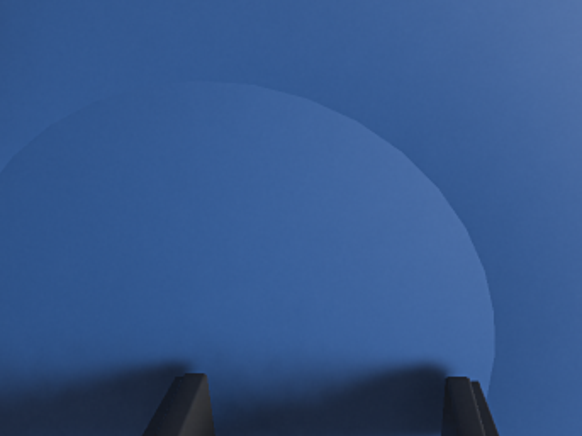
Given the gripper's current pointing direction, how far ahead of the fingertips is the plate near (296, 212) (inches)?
0.4 inches
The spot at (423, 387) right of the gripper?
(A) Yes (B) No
(A)
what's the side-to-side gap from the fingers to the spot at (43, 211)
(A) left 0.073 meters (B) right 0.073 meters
(A)
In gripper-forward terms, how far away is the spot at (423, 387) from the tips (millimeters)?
7 millimeters
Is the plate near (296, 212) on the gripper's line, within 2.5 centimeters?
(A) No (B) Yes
(A)
